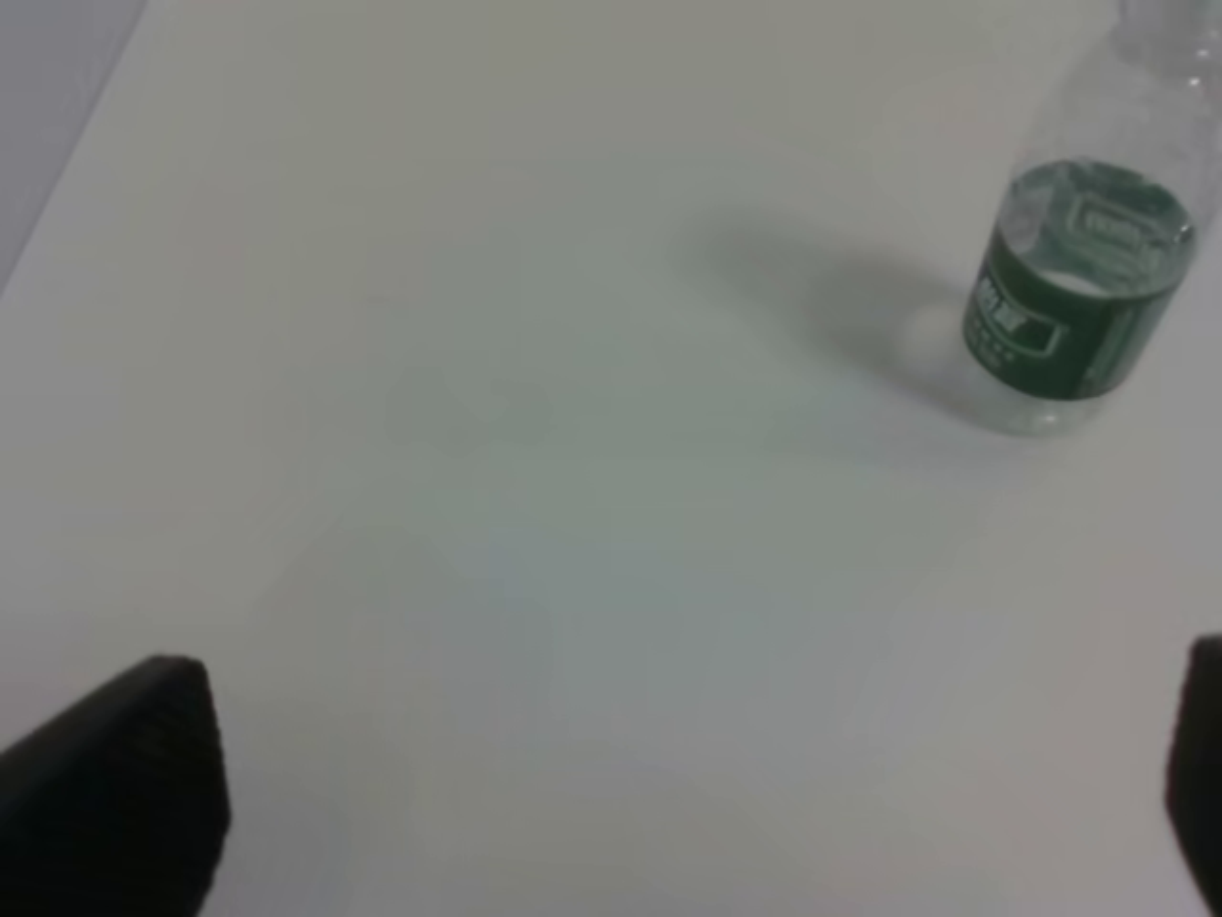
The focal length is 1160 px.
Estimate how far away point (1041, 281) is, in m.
0.37
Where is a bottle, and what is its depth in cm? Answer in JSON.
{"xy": [1110, 205], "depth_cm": 35.4}
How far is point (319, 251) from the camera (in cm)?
49.1
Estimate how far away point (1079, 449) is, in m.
0.41
